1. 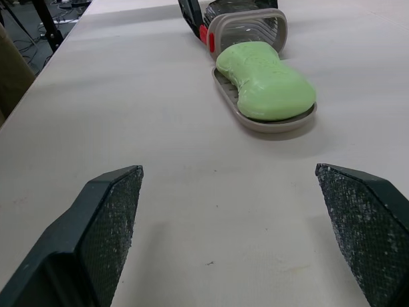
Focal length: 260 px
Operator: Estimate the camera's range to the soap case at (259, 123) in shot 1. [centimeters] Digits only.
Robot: 17
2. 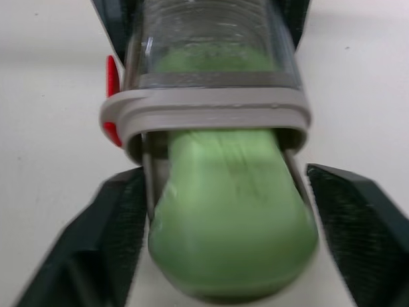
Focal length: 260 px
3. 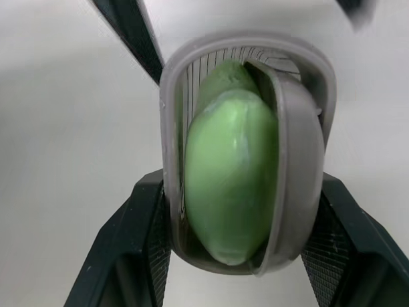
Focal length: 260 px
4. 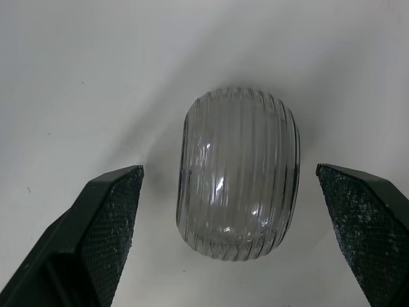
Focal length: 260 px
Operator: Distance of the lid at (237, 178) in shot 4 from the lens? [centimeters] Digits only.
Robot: 8
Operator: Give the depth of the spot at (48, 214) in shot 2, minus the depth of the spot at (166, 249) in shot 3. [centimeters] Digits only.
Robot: 4
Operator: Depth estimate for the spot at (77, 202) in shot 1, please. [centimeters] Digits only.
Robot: 7
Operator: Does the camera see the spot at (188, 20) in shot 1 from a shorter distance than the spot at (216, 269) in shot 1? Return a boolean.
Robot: False
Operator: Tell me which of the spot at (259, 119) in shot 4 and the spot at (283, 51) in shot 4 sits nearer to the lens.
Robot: spot at (259, 119) in shot 4
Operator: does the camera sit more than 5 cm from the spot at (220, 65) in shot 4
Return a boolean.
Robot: True
